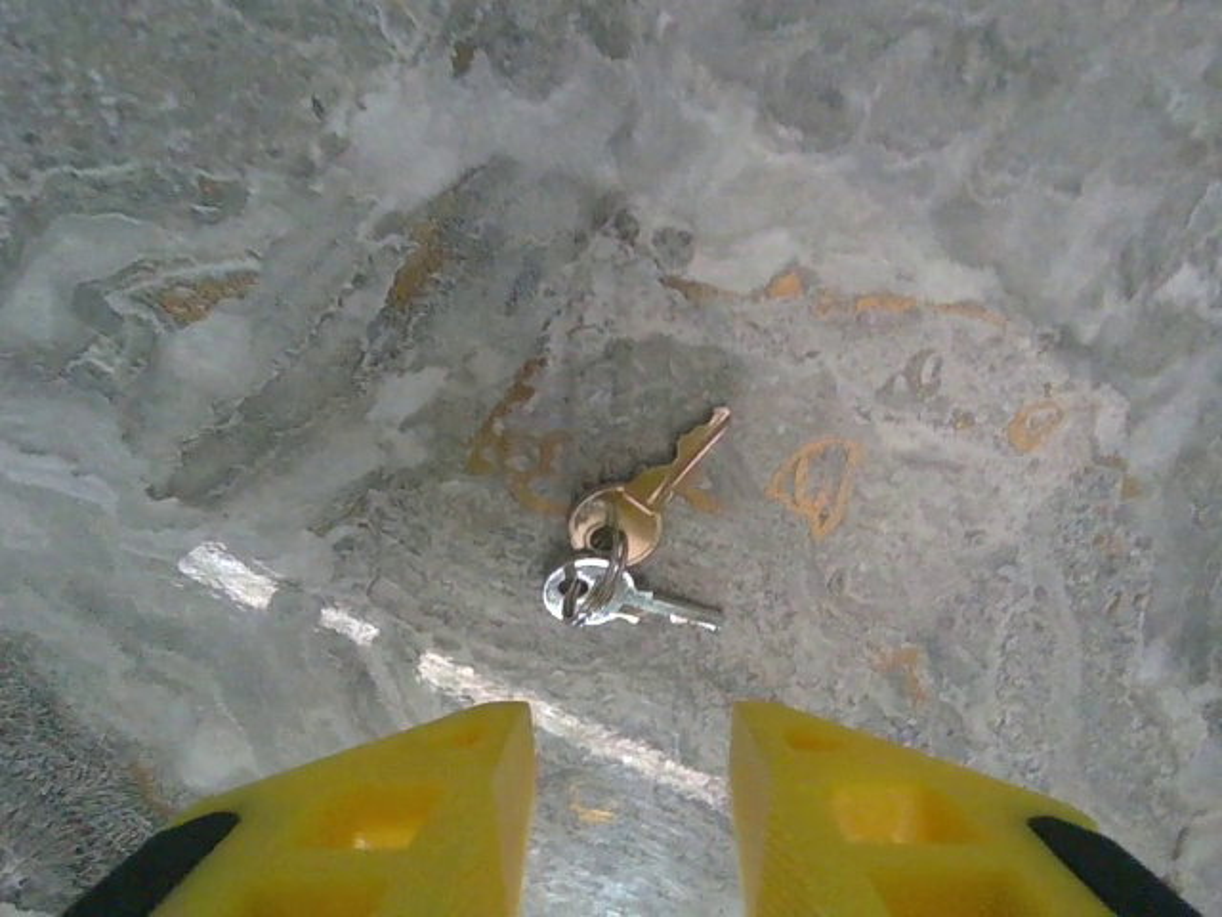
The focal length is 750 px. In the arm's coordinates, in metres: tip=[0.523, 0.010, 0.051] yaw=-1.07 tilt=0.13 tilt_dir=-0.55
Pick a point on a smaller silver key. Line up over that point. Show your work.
Smaller silver key: at (631, 602)
Spot straight below the gripper: (610, 612)
Error right in the picture ~ 0.004 m
Error up in the picture ~ 0.001 m
Picture right, in the arm's axes = (cos(yaw), sin(yaw)) = (cos(-1.07), sin(-1.07)) = (0.480, -0.877)
Picture up, in the arm's axes = (-sin(yaw), cos(yaw)) = (0.877, 0.480)
Move = error right * picture right + error up * picture up = 0.004 * (0.480, -0.877) + 0.001 * (0.877, 0.480) = (0.003, -0.003) m
Goal = tip + move = (0.523, 0.010) + (0.003, -0.003) = (0.526, 0.007) m
Distance to move = sqrt(0.003**2 + (-0.003)**2) = 0.004 m
Already lined up (within 0.02 m)? 0.004 < 0.02, so yes
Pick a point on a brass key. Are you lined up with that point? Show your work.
Brass key: at (642, 497)
Spot straight below the gripper: (610, 612)
Error right in the picture ~ 0.005 m
Error up in the picture ~ 0.020 m
Picture right, in the arm's axes = (cos(yaw), sin(yaw)) = (cos(-1.07), sin(-1.07)) = (0.480, -0.877)
Picture up, in the arm's axes = (-sin(yaw), cos(yaw)) = (0.877, 0.480)
Move = error right * picture right + error up * picture up = 0.005 * (0.480, -0.877) + 0.020 * (0.877, 0.480) = (0.020, 0.005) m
Goal = tip + move = (0.523, 0.010) + (0.020, 0.005) = (0.543, 0.015) m
Distance to move = sqrt(0.020**2 + 0.005**2) = 0.021 m
Lined up (within 0.02 m)? 0.021 >= 0.02, so no
